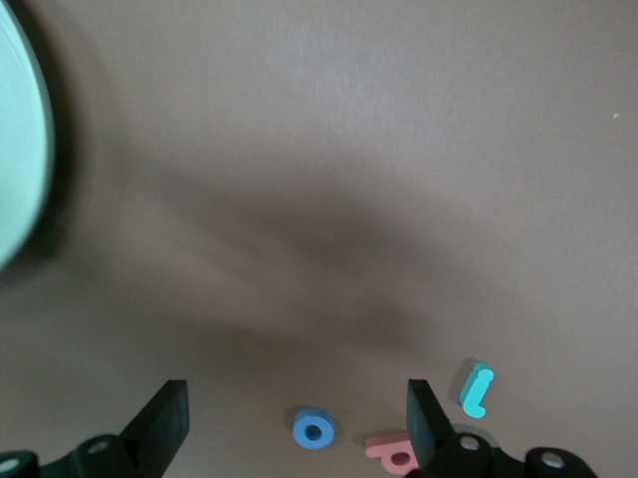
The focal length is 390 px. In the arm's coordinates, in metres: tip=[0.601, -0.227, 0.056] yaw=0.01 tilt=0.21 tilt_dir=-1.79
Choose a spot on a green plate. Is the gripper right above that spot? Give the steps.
Green plate: at (25, 109)
Spot straight below the gripper: (309, 320)
Error right in the image ≈ -0.139 m
Error up in the image ≈ 0.118 m
Image right, in the arm's axes = (cos(yaw), sin(yaw)) = (cos(0.01), sin(0.01)) = (1.000, 0.010)
Image up, in the arm's axes = (-sin(yaw), cos(yaw)) = (-0.010, 1.000)
Move = error right * image right + error up * image up = -0.139 * (1.000, 0.010) + 0.118 * (-0.010, 1.000) = (-0.140, 0.117) m
Target = tip + move = (0.601, -0.227) + (-0.140, 0.117) = (0.461, -0.110) m
Length of the move = sqrt((-0.140)^2 + 0.117^2) = 0.182 m
Lined up (within 0.02 m)? 0.182 >= 0.02, so no
